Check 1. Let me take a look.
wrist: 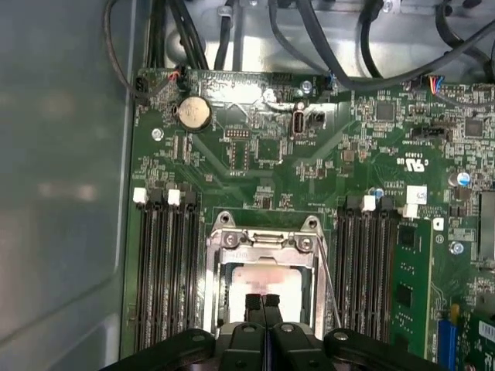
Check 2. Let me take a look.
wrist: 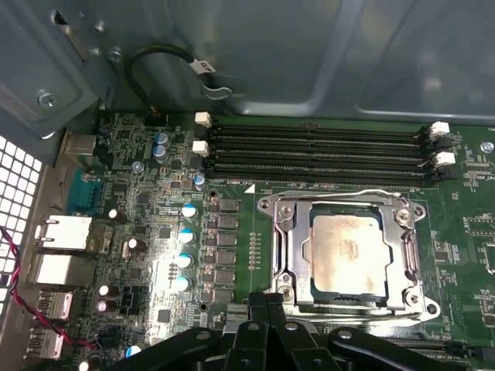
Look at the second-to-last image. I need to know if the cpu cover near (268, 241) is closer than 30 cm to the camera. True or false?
true
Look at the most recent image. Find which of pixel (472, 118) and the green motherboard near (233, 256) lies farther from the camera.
pixel (472, 118)
